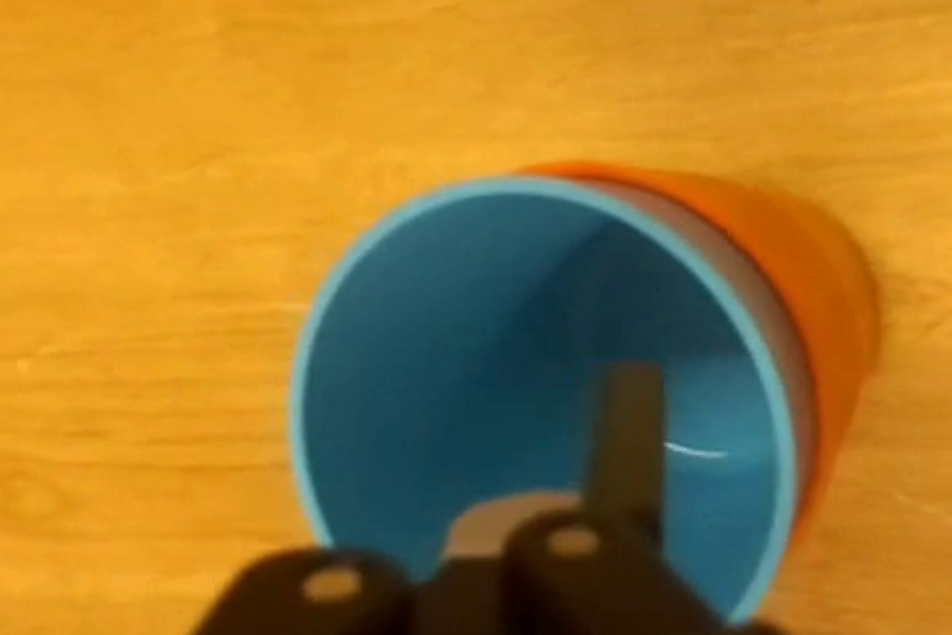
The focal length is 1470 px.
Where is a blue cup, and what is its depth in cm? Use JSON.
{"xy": [530, 279], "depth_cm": 28.8}
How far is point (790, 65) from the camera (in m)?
0.295
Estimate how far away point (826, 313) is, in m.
0.252
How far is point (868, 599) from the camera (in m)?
0.307
